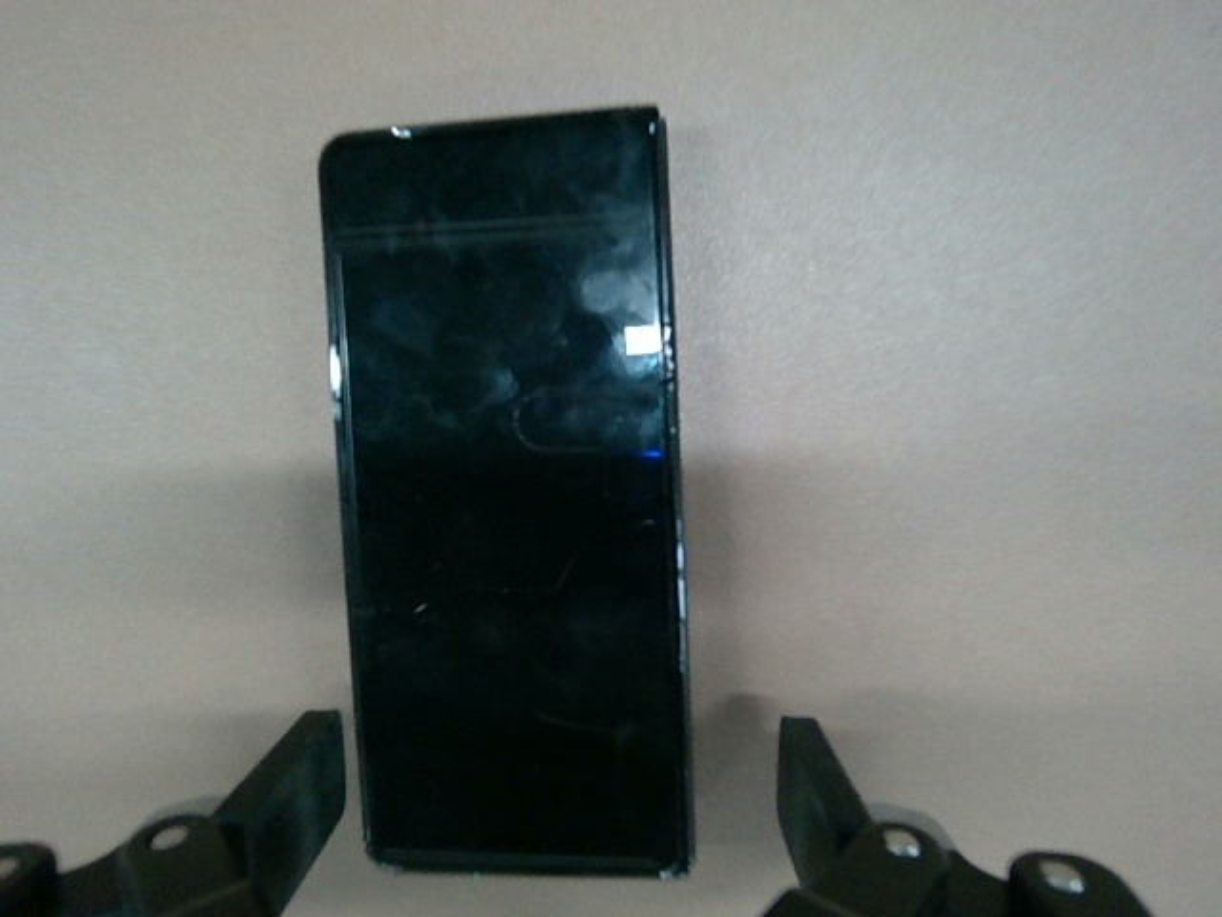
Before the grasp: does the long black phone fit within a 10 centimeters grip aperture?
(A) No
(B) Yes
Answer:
(B) Yes
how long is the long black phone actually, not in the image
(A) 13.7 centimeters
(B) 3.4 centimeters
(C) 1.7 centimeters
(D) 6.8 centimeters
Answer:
(A) 13.7 centimeters
